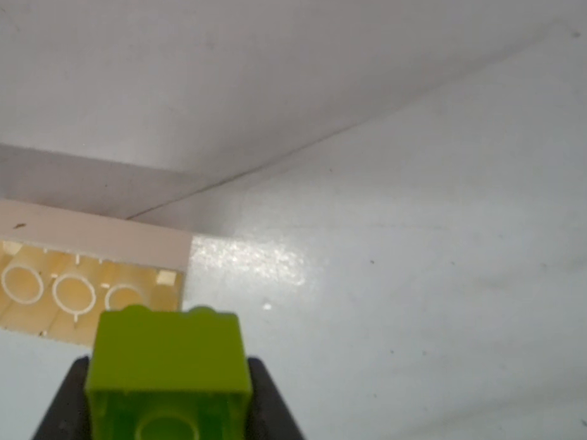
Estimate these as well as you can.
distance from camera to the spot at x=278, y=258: 0.143 m.
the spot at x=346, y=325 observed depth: 0.156 m.
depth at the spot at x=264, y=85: 0.117 m.
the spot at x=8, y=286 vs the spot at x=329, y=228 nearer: The spot at x=8, y=286.
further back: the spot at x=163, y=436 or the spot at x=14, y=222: The spot at x=14, y=222.
